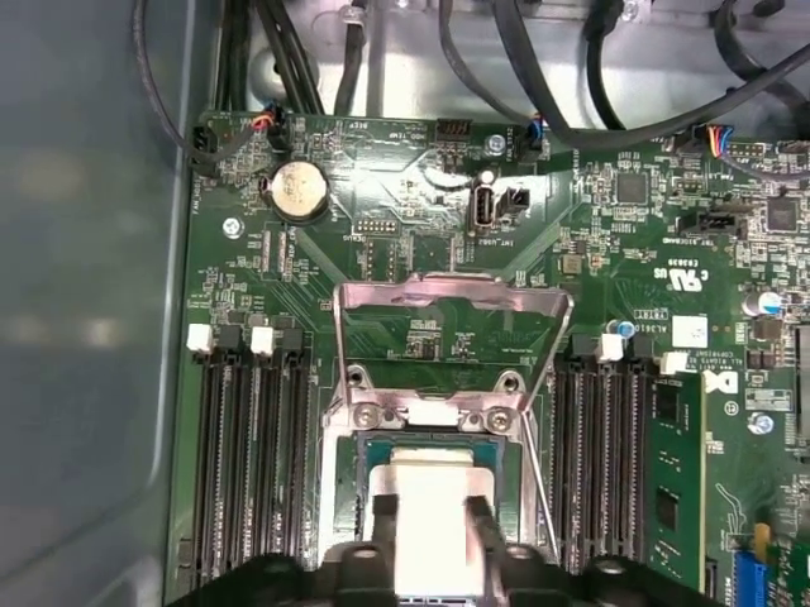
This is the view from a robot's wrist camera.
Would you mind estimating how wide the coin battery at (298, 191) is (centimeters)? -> 2.1 centimeters.
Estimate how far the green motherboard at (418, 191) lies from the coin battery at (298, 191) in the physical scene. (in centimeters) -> 4.3 centimeters.
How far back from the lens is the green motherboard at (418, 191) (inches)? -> 7.2 inches.
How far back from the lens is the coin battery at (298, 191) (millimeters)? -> 177 millimeters.
